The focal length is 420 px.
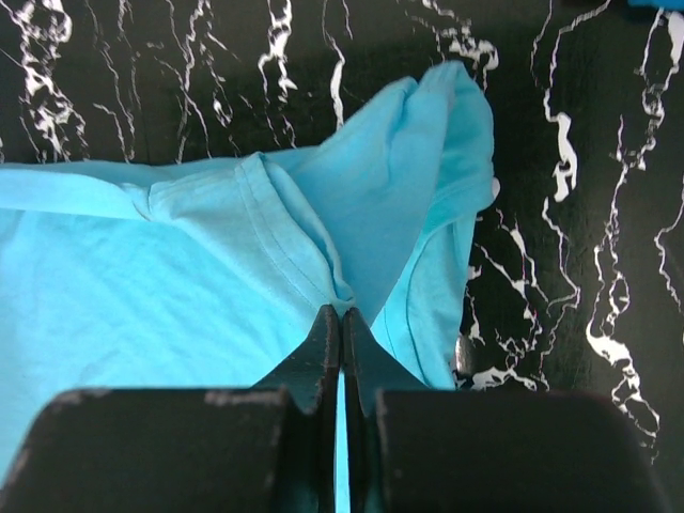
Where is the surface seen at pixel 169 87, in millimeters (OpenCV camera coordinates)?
(-135, -133, 317)

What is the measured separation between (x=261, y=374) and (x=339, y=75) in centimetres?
23.7

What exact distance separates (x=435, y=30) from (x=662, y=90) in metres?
0.14

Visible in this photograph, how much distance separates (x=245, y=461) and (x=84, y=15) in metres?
0.41

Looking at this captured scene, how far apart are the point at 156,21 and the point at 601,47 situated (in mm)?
303

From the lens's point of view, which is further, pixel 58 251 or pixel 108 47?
pixel 58 251

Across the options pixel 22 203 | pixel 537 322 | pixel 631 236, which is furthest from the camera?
pixel 22 203

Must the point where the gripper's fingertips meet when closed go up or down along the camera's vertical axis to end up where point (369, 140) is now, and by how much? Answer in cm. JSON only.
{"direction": "up", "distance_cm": 8.6}

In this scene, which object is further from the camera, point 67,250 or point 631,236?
point 67,250

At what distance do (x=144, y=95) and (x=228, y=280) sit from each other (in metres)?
0.16

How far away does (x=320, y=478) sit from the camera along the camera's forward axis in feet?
0.20

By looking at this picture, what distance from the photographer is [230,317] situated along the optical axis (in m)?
0.34

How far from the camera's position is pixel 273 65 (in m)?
0.29

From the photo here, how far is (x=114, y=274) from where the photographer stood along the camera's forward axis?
363 millimetres

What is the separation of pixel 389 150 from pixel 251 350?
0.20 metres

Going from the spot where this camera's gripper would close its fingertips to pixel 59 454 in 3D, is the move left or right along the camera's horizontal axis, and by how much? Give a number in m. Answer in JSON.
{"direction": "left", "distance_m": 0.020}

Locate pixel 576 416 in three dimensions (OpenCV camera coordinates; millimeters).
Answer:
(18, 12, 33)

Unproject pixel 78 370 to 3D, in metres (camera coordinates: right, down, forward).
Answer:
(-0.258, 0.105, 0.399)

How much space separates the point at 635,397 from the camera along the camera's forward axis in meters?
0.28

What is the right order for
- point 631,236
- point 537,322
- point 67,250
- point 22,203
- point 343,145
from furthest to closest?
point 67,250 → point 22,203 → point 537,322 → point 631,236 → point 343,145

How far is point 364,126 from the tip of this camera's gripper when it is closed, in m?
0.13

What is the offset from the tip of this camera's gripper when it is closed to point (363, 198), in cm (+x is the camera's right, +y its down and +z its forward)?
(1.1, -5.2, 6.7)

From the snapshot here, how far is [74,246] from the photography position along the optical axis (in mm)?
364

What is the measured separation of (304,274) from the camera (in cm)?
17.7

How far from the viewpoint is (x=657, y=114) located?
0.24 meters

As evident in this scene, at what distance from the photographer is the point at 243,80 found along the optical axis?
301 millimetres
